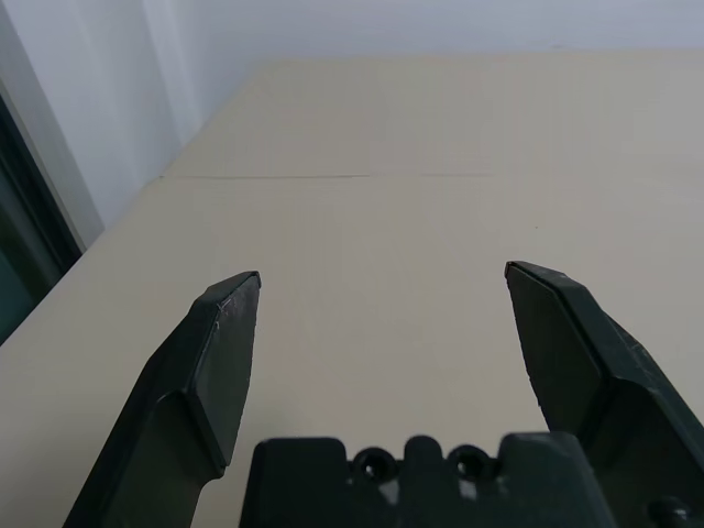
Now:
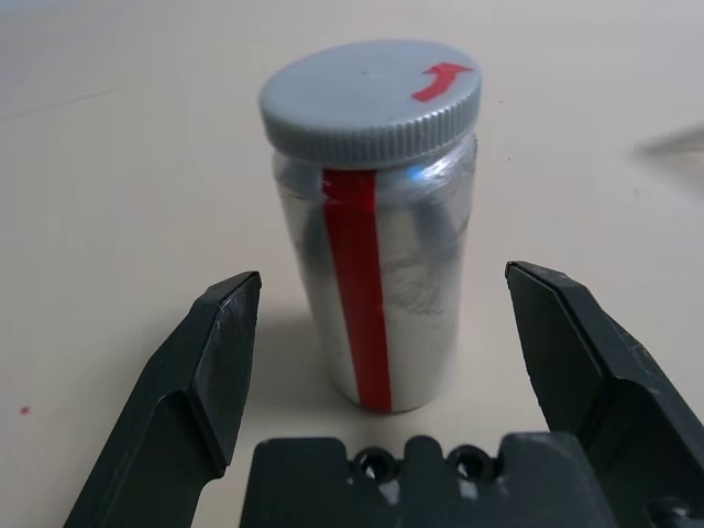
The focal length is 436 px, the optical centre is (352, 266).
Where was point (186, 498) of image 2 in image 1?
on the gripper
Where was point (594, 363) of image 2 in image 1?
on the gripper
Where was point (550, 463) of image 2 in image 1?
on the gripper
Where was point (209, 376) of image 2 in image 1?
on the gripper
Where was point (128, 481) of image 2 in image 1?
on the gripper
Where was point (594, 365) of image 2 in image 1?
on the gripper
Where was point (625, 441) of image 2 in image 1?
on the gripper
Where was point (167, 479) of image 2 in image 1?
on the gripper
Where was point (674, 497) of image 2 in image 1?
on the gripper
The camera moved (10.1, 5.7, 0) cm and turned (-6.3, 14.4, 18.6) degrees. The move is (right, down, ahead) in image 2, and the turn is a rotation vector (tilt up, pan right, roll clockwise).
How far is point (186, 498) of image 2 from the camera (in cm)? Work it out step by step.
Match in image 1: it moves with the camera, so can't triangulate
Depth ≈ 8.4 cm
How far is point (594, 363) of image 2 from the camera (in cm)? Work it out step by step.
Match in image 1: it moves with the camera, so can't triangulate
Depth ≈ 8.3 cm
